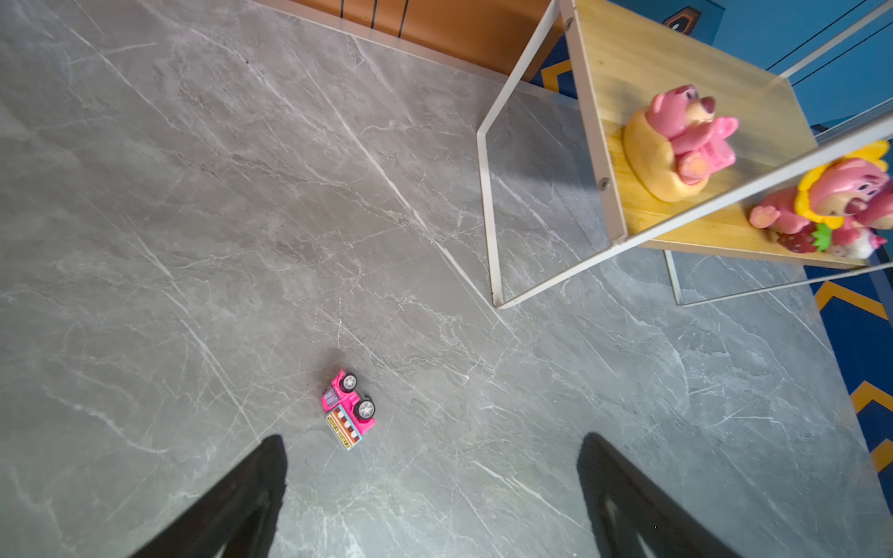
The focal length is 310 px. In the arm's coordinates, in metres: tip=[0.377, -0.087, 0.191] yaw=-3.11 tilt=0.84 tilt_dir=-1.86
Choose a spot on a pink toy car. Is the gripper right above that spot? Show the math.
Pink toy car: at (351, 409)
Going straight down, the gripper lands at: (364, 414)
Gap right in the image ≈ -0.009 m
Gap up in the image ≈ 0.003 m
Image right, in the arm's axes = (cos(yaw), sin(yaw)) = (cos(-3.11), sin(-3.11)) = (-1.000, -0.032)
Image up, in the arm's axes = (-sin(yaw), cos(yaw)) = (0.032, -1.000)
Move = gap right * image right + gap up * image up = -0.009 * (-1.000, -0.032) + 0.003 * (0.032, -1.000) = (0.009, -0.003) m
Goal = tip + move = (0.377, -0.087) + (0.009, -0.003) = (0.386, -0.090) m
Distance to move = sqrt(0.009^2 + (-0.003)^2) = 0.009 m
Lined up (within 0.02 m)? 0.009 < 0.02, so yes
